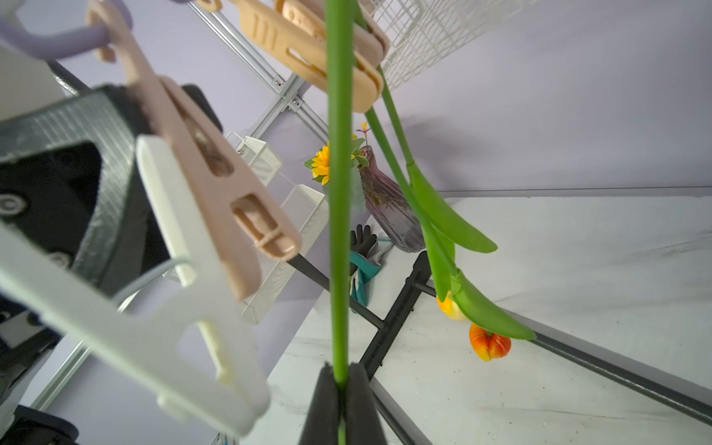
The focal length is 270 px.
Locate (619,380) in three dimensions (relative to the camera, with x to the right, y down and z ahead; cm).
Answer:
(24.4, 13.8, 27.0)

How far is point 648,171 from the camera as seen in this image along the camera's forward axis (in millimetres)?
352

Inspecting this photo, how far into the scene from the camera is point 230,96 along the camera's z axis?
26.37 inches

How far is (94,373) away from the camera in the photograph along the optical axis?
583 millimetres

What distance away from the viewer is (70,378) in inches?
22.08

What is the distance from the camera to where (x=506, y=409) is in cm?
32.0

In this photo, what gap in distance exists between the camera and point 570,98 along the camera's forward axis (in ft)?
1.110

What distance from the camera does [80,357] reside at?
1.828ft

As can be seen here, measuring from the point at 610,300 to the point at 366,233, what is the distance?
50.6 centimetres

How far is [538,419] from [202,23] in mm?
904

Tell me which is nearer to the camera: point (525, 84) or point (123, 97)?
point (123, 97)

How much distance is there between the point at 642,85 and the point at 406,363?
0.424m

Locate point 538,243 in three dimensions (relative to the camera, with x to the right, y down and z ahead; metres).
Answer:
(0.260, 0.029, 0.410)

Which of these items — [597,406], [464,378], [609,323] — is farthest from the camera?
[464,378]

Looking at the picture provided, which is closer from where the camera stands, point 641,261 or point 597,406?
point 597,406

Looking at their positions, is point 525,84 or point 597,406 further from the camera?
point 525,84

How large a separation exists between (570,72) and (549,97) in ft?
0.120

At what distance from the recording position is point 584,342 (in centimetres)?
30.8

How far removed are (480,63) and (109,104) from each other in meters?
0.414

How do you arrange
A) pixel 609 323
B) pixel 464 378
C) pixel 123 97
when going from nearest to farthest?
pixel 123 97 < pixel 609 323 < pixel 464 378

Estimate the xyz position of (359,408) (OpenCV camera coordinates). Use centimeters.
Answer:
(0.1, 4.6, 7.2)

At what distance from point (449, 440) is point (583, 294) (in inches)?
8.90

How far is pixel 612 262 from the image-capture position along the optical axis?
1.094ft
